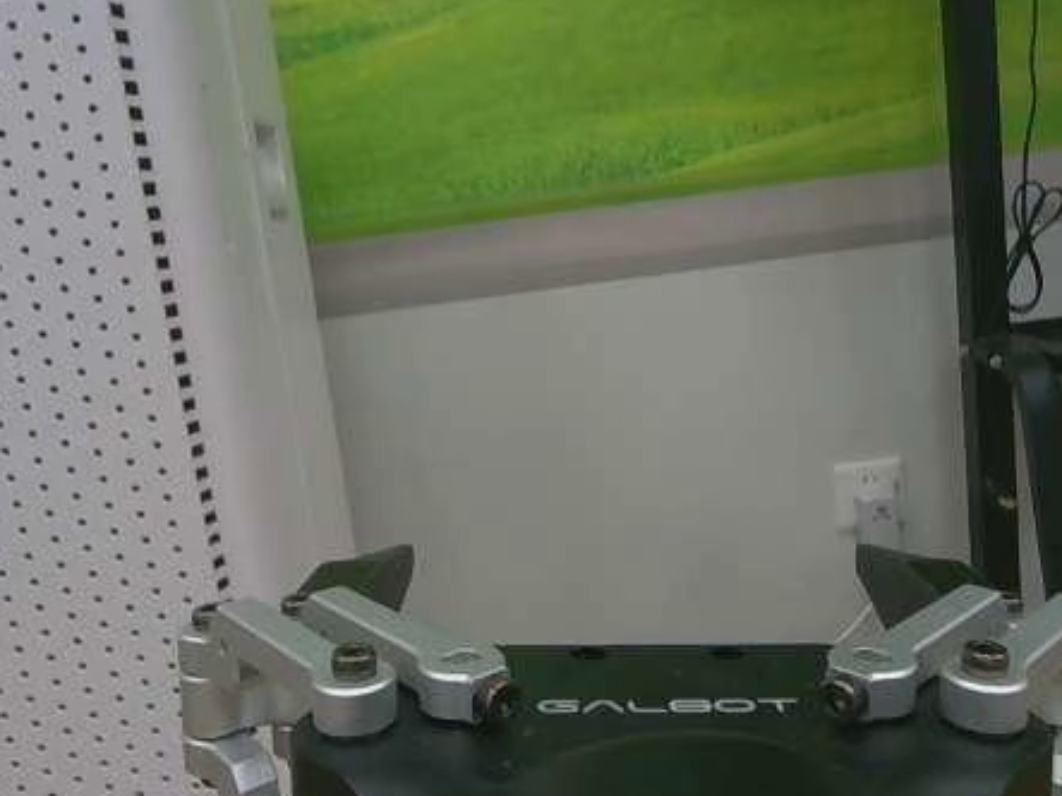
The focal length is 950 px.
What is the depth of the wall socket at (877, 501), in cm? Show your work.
True span ≈ 7.6 cm
Edges: (837, 501), (902, 501)
Span in pixels = 902 - 837 = 65 px
Depth = focal length * true span / span in pixels = 950 * 7.6 / 65 = 111.1 cm
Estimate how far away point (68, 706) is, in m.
0.560
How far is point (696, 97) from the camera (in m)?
1.064
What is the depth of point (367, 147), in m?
1.045
